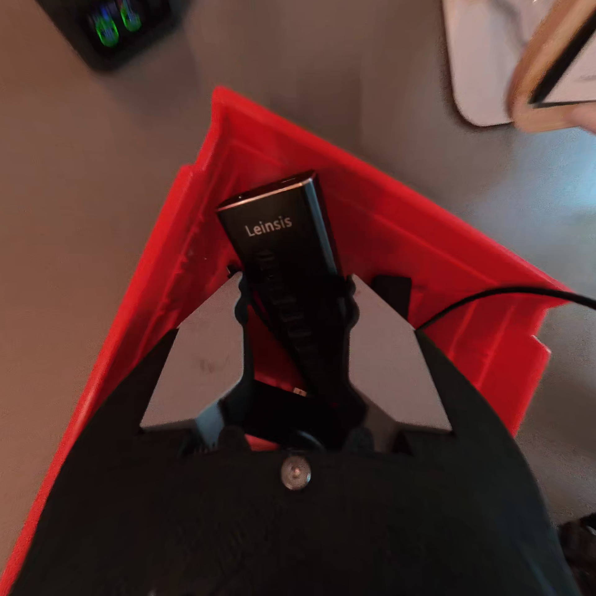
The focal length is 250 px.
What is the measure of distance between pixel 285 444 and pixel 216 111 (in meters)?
0.18

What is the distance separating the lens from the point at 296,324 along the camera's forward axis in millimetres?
149

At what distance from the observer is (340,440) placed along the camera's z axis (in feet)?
0.57

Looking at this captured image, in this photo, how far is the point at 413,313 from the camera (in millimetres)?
231

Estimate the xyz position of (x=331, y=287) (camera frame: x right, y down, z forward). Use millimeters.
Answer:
(18, -6, 136)

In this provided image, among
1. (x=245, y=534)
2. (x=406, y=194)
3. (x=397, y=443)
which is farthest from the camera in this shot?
(x=406, y=194)

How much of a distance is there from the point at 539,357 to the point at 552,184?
0.23 meters

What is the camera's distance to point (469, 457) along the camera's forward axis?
56 millimetres

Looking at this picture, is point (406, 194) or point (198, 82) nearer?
point (406, 194)

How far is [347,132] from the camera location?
0.704 ft

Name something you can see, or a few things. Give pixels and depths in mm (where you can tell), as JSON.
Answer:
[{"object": "thin black cable", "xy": [502, 291]}, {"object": "red bin", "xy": [403, 232], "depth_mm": 149}, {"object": "long black USB hub", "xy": [277, 232], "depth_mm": 121}]

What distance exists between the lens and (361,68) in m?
0.21

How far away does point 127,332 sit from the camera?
104mm

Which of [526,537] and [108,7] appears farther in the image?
[108,7]

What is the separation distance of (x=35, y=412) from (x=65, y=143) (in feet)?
0.66

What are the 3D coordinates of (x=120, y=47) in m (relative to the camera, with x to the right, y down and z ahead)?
(-0.118, -0.167, 0.166)

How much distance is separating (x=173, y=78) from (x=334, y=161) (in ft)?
0.54

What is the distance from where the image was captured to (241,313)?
4.31 inches
